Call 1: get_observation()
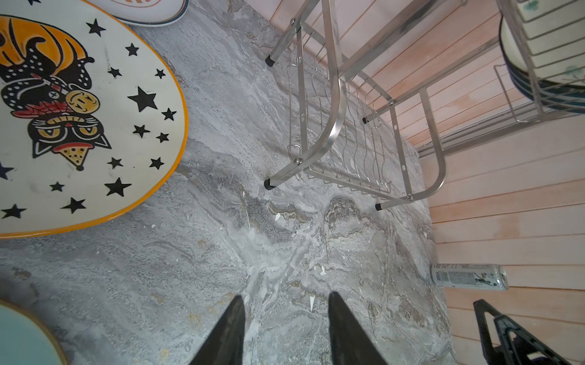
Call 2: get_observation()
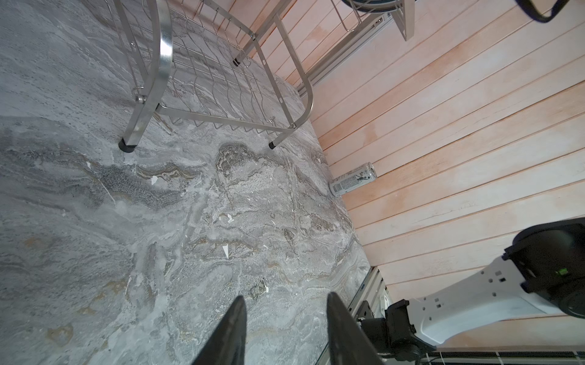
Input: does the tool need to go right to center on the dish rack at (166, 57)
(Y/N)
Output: N
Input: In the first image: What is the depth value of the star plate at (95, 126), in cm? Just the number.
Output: 19.9
